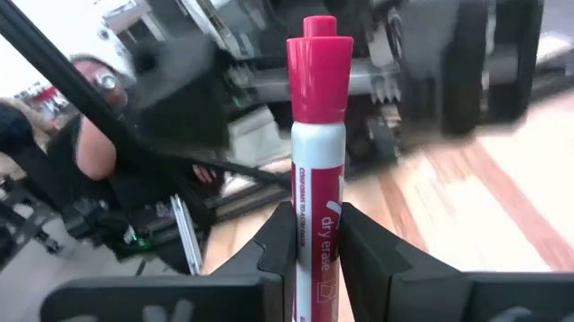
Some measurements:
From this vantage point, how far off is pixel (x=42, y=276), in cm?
275.6

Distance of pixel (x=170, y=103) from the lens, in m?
0.125

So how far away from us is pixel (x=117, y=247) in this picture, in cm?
68.7

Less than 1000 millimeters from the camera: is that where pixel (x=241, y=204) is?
Yes

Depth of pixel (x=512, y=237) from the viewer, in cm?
33.3

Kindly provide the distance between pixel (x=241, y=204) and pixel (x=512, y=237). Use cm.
45.3

